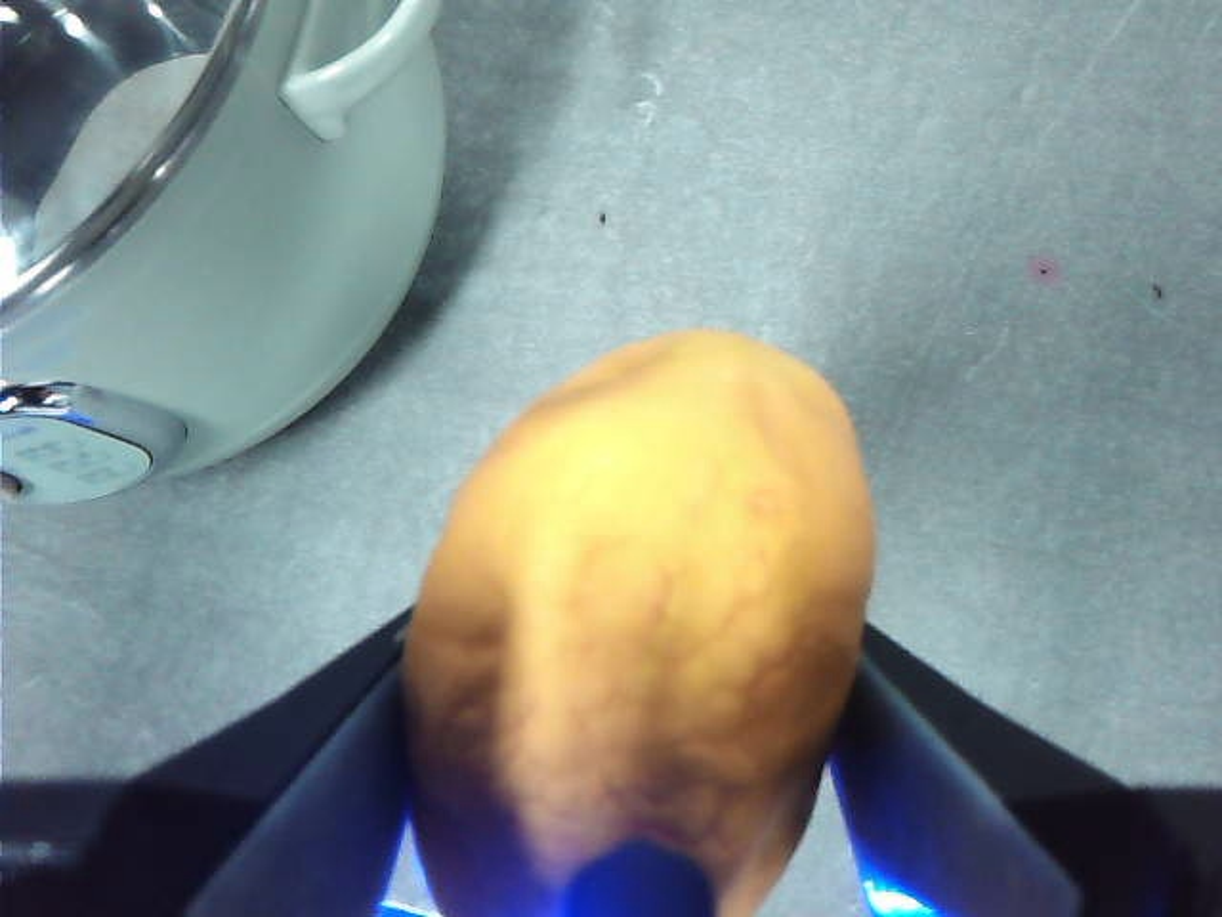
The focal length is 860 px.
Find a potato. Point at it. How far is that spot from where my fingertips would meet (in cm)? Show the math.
Where the fingertips would meet: at (625, 621), depth: about 13.4 cm
Potato: at (642, 593), depth: about 8.6 cm
Ahead = object depth - fingertip depth = 8.6 - 13.4 = -4.8 cm
Right of the fingertips: about 0.2 cm
Down from the fingertips: about -1.2 cm
Total distance = sqrt(ahead^2 + right^2 + down^2) = sqrt((-4.8)^2 + 0.2^2 + (-1.2)^2) = 5.0 cm
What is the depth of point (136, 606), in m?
0.33
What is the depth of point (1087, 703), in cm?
27.4
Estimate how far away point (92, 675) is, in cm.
32.8
